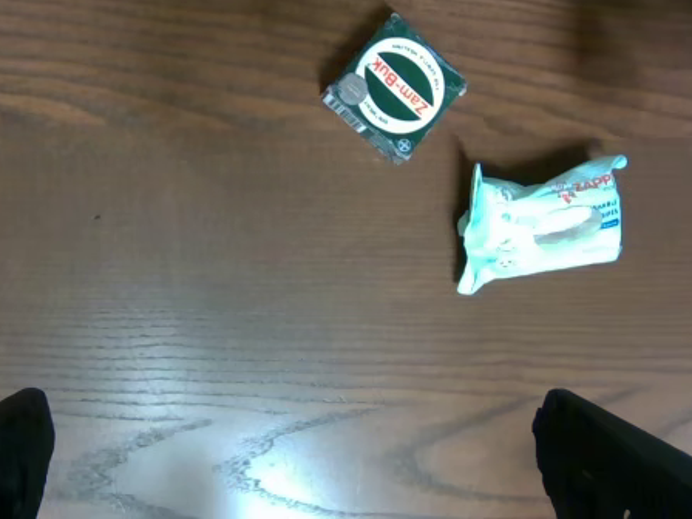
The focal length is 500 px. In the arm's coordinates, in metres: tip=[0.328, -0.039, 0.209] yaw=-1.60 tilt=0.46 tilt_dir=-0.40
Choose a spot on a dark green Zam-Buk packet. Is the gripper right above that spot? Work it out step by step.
Dark green Zam-Buk packet: pixel (397, 87)
Where the gripper would land: (224, 286)
Gap right in the picture ≈ 0.100 m
Gap up in the picture ≈ 0.121 m
Picture right, in the arm's axes = (cos(yaw), sin(yaw)) = (cos(-1.60), sin(-1.60)) = (-0.029, -1.000)
Picture up, in the arm's axes = (-sin(yaw), cos(yaw)) = (1.000, -0.029)
Move = gap right × picture right + gap up × picture up = 0.100 × (-0.029, -1.000) + 0.121 × (1.000, -0.029) = (0.118, -0.104) m
Target = tip + move = (0.328, -0.039) + (0.118, -0.104) = (0.446, -0.143) m
Distance to move = √(0.118² + (-0.104)²) = 0.157 m
Lined up (within 0.02 m)? 0.157 ≥ 0.02, so no
